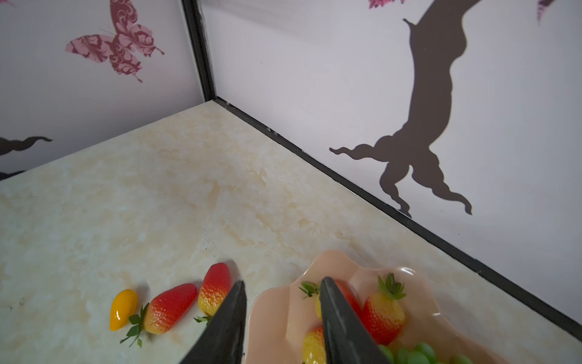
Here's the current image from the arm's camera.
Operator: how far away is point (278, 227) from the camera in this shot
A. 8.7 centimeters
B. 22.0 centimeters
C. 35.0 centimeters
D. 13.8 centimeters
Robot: C
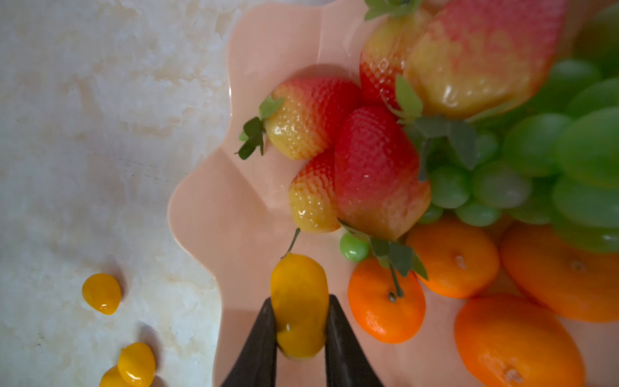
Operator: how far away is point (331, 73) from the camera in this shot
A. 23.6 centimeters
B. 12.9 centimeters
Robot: B
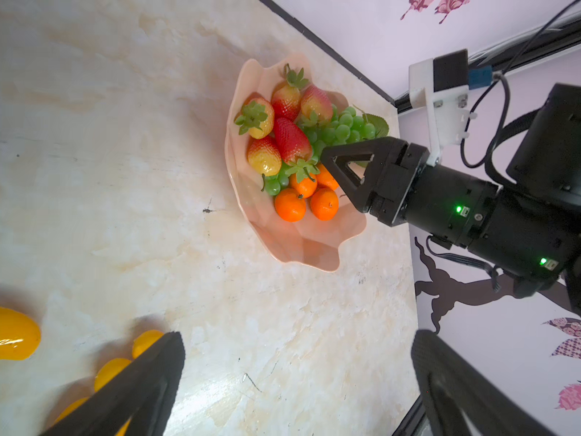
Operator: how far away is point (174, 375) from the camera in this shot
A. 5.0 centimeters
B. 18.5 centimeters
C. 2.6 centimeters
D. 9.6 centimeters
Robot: D
